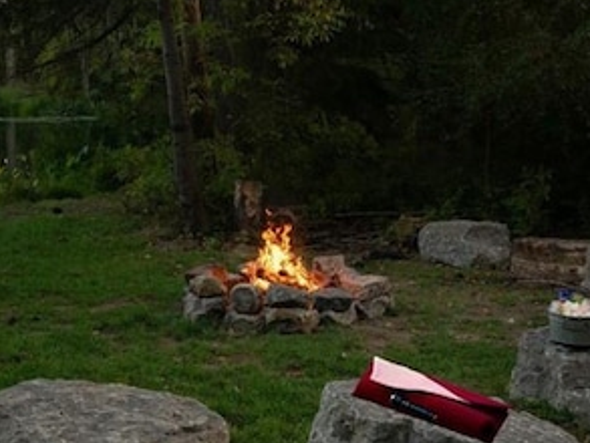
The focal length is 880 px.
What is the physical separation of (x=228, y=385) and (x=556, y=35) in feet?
20.5

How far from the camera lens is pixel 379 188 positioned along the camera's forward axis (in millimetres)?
11812

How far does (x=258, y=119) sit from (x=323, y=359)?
19.0 feet

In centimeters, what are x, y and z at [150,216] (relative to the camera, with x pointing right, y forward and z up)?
(-194, 1182, 6)

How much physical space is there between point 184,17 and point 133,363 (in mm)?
6827

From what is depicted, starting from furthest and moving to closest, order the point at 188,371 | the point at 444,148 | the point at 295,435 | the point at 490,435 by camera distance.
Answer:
1. the point at 444,148
2. the point at 188,371
3. the point at 295,435
4. the point at 490,435

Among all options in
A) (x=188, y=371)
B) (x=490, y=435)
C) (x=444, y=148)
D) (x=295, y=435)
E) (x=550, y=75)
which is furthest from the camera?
(x=444, y=148)

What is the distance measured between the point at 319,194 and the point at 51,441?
8803mm

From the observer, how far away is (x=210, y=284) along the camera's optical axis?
7.13 metres

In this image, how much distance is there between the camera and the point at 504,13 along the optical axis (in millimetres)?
10406

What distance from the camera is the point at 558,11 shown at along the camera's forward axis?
10.1 metres

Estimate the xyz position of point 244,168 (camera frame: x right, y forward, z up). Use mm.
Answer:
(-635, 11169, 672)

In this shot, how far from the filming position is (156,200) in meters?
11.8

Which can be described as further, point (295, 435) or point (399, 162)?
point (399, 162)

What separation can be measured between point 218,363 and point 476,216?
216 inches

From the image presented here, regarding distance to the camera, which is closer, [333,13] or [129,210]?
[333,13]

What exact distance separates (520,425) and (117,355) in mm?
2805

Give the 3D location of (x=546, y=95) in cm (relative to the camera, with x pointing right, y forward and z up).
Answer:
(263, 980, 135)

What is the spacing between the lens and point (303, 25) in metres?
10.4

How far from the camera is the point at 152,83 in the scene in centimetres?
1322

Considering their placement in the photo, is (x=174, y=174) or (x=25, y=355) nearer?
(x=25, y=355)

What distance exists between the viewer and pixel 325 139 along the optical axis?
11454 mm

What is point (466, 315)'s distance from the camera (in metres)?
7.54
